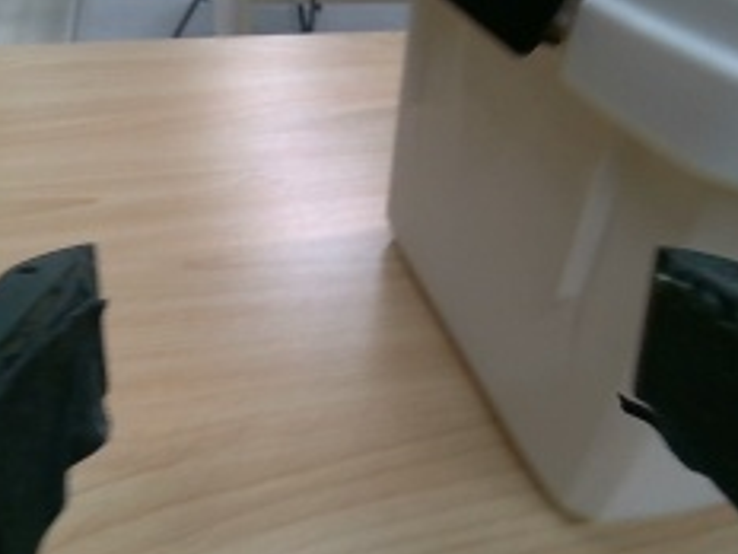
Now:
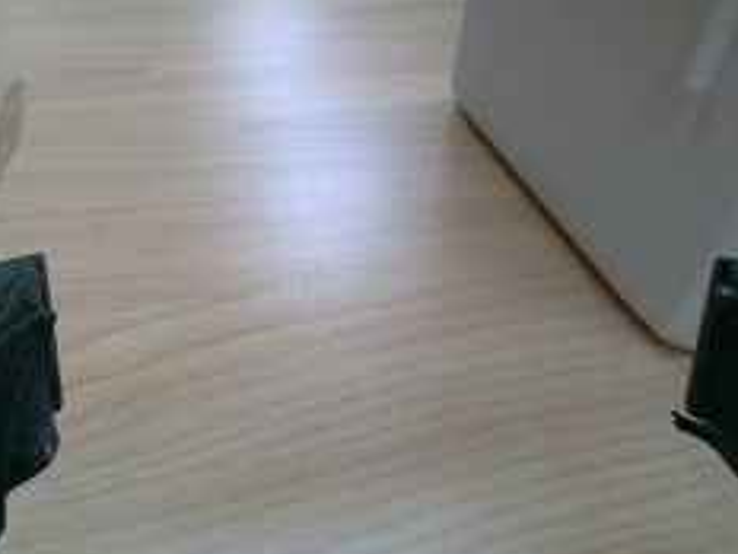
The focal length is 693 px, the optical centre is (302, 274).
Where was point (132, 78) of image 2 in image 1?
[82, 210]
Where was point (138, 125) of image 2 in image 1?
hidden
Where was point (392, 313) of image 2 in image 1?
[305, 480]
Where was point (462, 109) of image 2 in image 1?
[396, 241]
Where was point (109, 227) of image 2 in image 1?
hidden
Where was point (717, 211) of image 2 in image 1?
[591, 412]
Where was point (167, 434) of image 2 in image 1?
out of view
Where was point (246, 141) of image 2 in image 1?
[184, 282]
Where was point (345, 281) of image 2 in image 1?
[263, 444]
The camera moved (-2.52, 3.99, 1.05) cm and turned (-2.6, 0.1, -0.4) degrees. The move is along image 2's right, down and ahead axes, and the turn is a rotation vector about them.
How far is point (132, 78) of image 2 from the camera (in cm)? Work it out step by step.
Same point in image 1: (82, 210)
Lens distortion: small
Corrected for the turn = (82, 210) rotated by (2.6, -0.1, 0.4) degrees = (80, 177)
Parallax in y = 177 - 78 = 99 px
Pixels from centre = 177 - 274 = -97 px
Depth = (focal length * move down - pixels from centre * move ahead) / parallax = (693 * 3.99 - (-97) * 1.05) / 99 = (2765.07 - (-101.85)) / 99 = 2866.92 / 99 = 29.0 cm
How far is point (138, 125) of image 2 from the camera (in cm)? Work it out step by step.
Same point in image 1: hidden, so can't triangulate
Depth ≈ 26.0 cm
